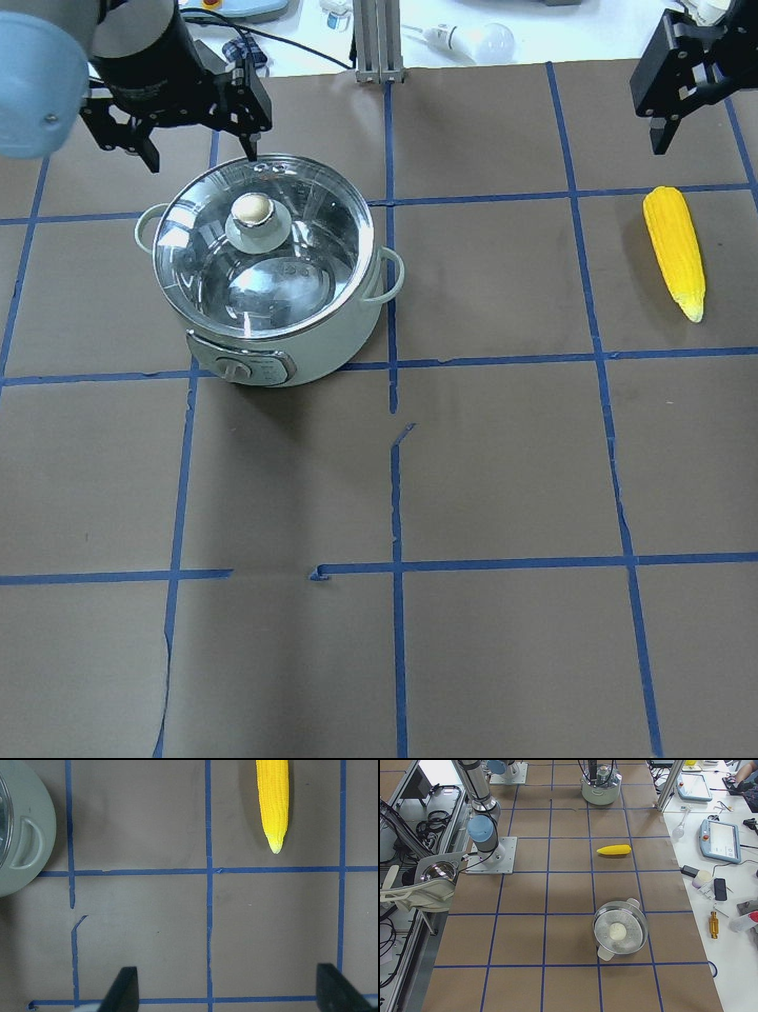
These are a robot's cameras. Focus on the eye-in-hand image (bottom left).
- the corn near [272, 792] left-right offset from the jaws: Right 9.6 centimetres.
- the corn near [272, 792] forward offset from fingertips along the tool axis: 33.1 centimetres.
